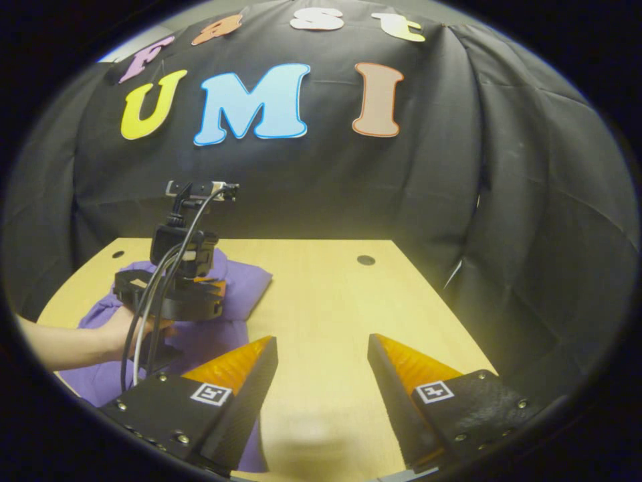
Query: Looking at this photo, is the point at (149, 202) or the point at (301, 375) farther from where the picture was taken?
A: the point at (301, 375) B: the point at (149, 202)
Result: B
Query: What's the z-distance of the point at (318, 187) from the camera?
A: 61.8cm B: 123.7cm
Result: A
Query: Say the depth of the point at (346, 193).
A: 16.4cm B: 8.3cm C: 32.3cm D: 63.9cm
Result: D
Query: Need to know if the point at (346, 137) is further from the camera than the point at (299, 246).
A: Yes B: No
Result: B
